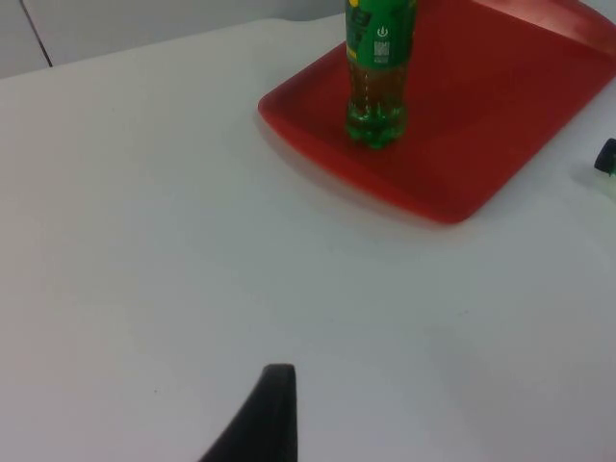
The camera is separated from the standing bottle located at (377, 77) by 20 inches.
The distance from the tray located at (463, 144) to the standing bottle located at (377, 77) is 5 inches.
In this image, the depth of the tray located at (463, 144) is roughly 23 inches.
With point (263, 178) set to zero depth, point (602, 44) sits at 4 inches.
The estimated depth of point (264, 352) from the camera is 18 inches.
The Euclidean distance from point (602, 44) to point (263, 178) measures 16 inches.
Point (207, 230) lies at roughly 21 inches from the camera.
